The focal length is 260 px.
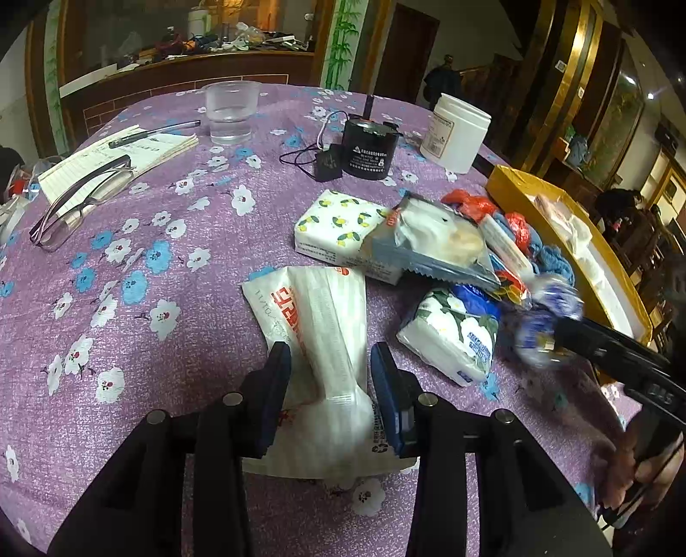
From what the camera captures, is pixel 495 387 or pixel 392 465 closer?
pixel 392 465

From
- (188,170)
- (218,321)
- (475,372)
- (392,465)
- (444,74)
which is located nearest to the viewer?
(392,465)

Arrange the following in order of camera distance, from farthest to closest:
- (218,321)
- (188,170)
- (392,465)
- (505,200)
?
(505,200), (188,170), (218,321), (392,465)

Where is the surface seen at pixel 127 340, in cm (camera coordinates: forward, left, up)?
(11.6, 11.5, -3.4)

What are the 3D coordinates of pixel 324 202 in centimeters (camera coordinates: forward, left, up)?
(17.9, 0.3, 5.5)

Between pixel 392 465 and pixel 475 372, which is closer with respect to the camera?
pixel 392 465

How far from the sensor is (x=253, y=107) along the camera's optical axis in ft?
0.863

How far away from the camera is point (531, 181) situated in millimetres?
315

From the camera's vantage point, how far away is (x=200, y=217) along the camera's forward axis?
0.174 metres

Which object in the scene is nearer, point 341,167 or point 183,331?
point 183,331

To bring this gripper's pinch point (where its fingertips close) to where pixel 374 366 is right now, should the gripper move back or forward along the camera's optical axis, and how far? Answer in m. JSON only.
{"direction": "back", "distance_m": 0.024}

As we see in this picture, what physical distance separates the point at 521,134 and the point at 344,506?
246.1 centimetres

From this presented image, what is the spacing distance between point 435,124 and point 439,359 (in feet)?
1.109

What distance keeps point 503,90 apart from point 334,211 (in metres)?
3.651

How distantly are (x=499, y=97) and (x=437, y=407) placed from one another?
147.75 inches

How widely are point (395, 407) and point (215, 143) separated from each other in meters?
0.333

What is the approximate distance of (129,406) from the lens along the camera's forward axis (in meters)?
0.095

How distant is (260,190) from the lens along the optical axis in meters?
0.216

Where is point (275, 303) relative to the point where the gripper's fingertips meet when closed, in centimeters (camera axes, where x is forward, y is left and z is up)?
(0.4, 2.8, 2.3)

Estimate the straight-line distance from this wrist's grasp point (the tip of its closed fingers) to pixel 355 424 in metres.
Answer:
0.042

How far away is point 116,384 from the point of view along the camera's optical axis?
99mm

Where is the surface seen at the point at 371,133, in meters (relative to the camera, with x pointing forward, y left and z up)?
(0.231, -0.042, 0.146)

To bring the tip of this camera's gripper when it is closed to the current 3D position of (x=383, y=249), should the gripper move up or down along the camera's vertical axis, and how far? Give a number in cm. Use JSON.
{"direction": "up", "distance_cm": 5.0}

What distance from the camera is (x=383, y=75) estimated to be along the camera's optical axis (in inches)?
142.42

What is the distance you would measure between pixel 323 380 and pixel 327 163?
208mm

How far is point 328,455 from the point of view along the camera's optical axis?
0.303 ft

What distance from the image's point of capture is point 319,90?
523mm
